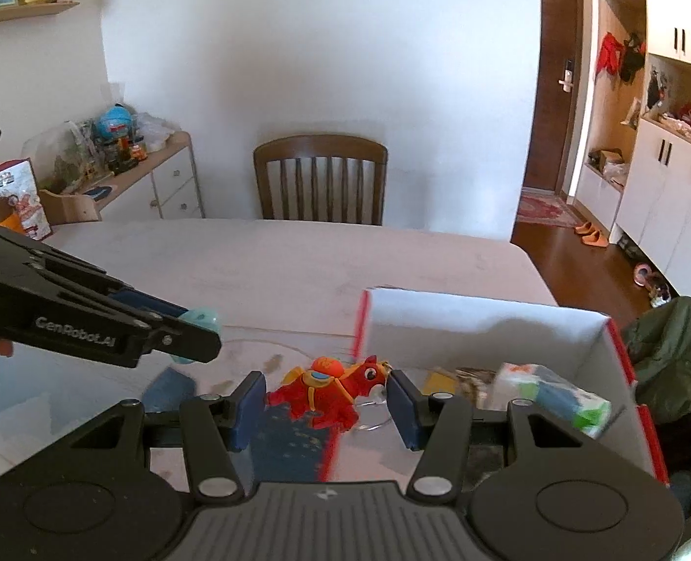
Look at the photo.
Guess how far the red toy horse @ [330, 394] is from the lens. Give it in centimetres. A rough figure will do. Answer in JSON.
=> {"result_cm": 14}
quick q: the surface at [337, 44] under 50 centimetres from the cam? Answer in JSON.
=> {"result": false}
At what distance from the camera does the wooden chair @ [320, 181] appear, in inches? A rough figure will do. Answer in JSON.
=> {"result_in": 50}
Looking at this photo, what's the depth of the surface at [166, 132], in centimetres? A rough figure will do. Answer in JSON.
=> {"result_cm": 119}
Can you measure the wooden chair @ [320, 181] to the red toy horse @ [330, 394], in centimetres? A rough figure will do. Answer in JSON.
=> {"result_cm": 120}
